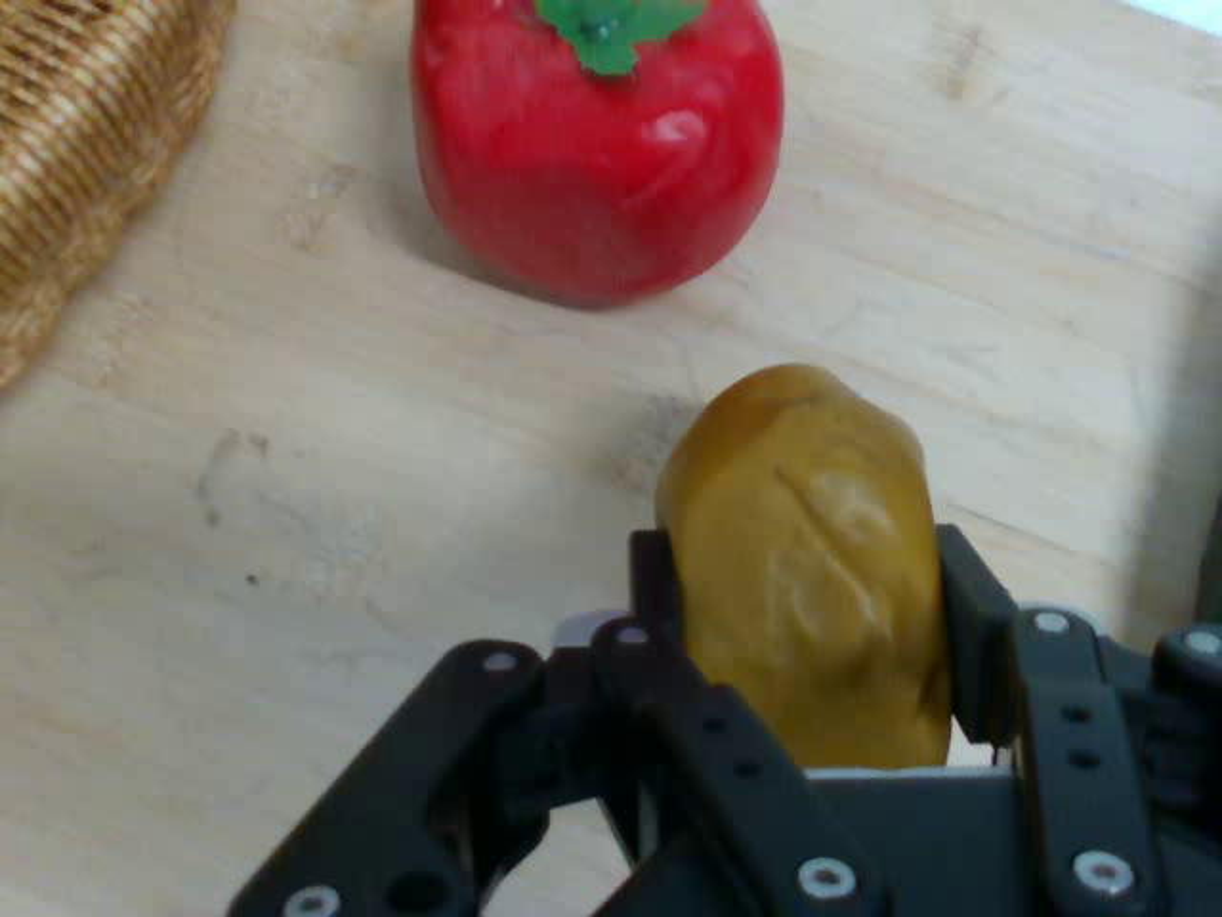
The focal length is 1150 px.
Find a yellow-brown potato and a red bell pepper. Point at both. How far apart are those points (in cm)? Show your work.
Yellow-brown potato: pixel (812, 554), depth ≈ 16.9 cm
Red bell pepper: pixel (598, 144), depth ≈ 21.2 cm
Offset across the image ≈ 7.8 cm
Depth offset = 21.2 − 16.9 = 4.3 cm
Total distance = √(offset across the image² + depth offset²) = √(7.8² + 4.3²) = 8.9 cm
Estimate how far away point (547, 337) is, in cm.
25.6
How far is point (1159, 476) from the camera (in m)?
0.253
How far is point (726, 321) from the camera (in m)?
0.259
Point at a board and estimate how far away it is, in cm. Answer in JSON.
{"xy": [344, 497], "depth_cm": 24.4}
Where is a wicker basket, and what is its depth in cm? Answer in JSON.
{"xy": [77, 134], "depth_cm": 22.7}
